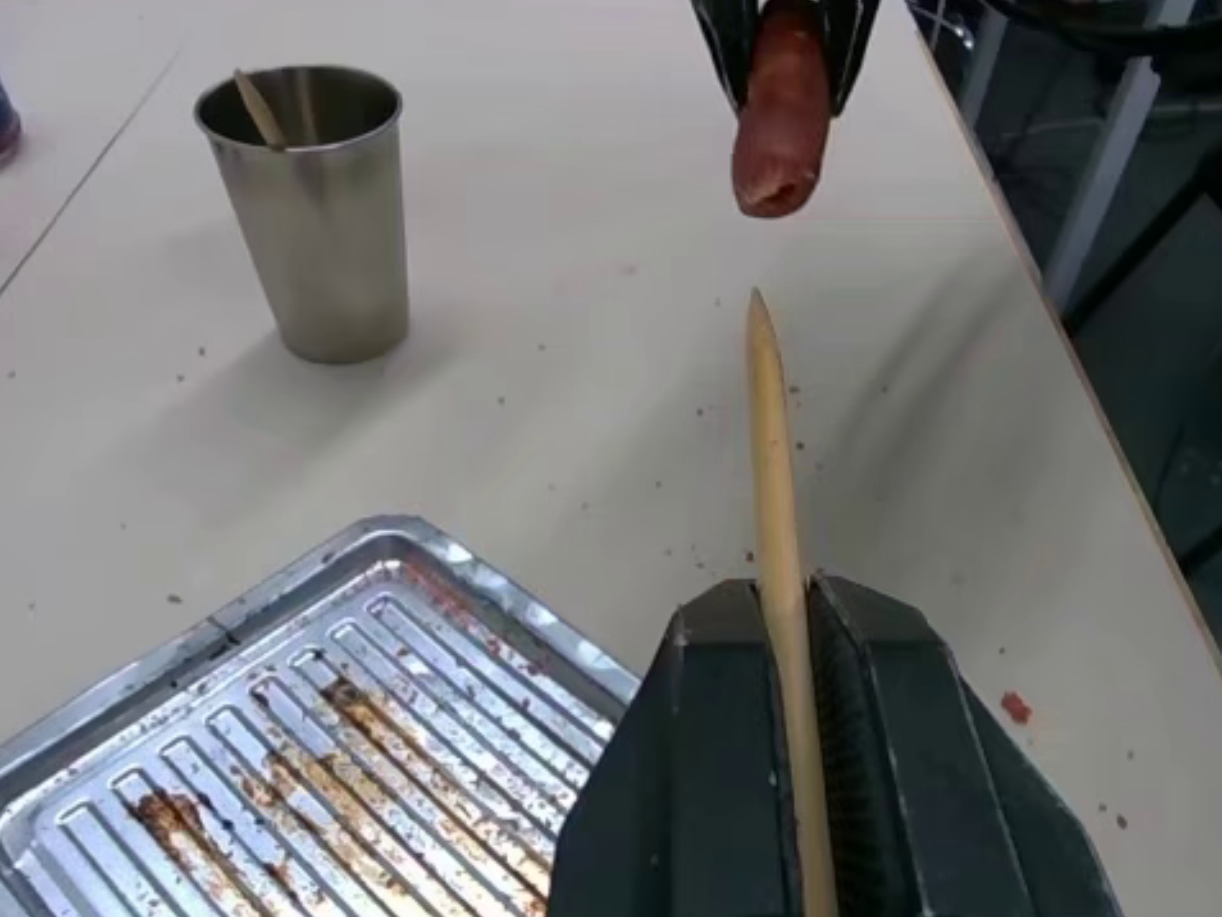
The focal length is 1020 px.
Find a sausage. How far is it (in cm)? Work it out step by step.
Pixel: (790, 93)
Edge pixels: (747, 98), (828, 113)
Apparent span = √((828 − 747)² + (113 − 98)²) = 82 px
Real span ≈ 1.4 cm
Distance from the camera = focal length × real span ÷ apparent span = 1020 × 1.4 ÷ 82 = 17.4 cm
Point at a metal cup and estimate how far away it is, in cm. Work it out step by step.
Pixel: (316, 203)
Edge pixels: (296, 67), (308, 359)
Apparent span = √((308 − 296)² + (359 − 67)²) = 292 px
Real span ≈ 9.8 cm
Distance from the camera = focal length × real span ÷ apparent span = 1020 × 9.8 ÷ 292 = 34.2 cm
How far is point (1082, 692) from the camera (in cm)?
28.2
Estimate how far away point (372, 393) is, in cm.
35.6
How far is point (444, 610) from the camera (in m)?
0.281
